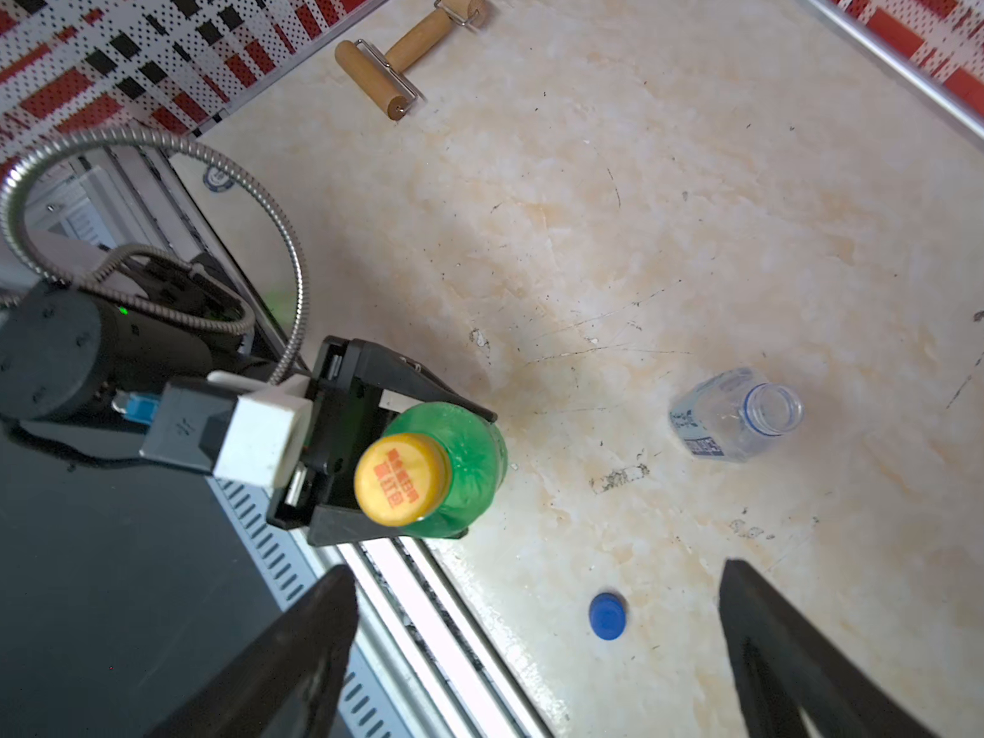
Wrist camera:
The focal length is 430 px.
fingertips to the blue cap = right: 5.6 cm, down: 26.7 cm and forward: 18.0 cm
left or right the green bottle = left
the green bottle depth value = 16.7 cm
